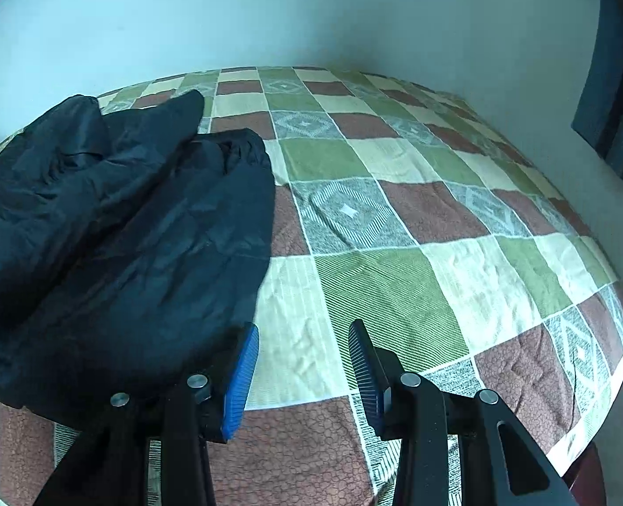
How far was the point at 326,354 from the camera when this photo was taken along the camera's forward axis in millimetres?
159

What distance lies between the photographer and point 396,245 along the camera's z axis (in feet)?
0.76

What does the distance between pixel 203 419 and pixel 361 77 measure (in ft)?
2.65

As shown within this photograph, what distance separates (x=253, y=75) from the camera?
0.56 metres

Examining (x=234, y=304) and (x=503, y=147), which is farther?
(x=503, y=147)

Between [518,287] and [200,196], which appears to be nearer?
[200,196]

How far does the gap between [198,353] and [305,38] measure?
84.9 centimetres

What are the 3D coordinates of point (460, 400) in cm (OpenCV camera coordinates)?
(4.7, 4.5, 6.6)

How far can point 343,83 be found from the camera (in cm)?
57.0

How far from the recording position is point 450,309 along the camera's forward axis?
18.9 centimetres

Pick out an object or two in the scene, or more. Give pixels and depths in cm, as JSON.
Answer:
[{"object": "bed", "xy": [410, 276], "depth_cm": 20.9}]

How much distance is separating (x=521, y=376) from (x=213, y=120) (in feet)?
1.66

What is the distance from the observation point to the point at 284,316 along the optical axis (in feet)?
0.57

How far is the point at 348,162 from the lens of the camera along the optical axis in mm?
324

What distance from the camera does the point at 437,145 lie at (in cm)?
40.7

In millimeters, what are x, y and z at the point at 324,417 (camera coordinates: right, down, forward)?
(8, 91, 131)

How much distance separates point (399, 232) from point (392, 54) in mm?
789

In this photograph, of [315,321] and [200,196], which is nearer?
[200,196]
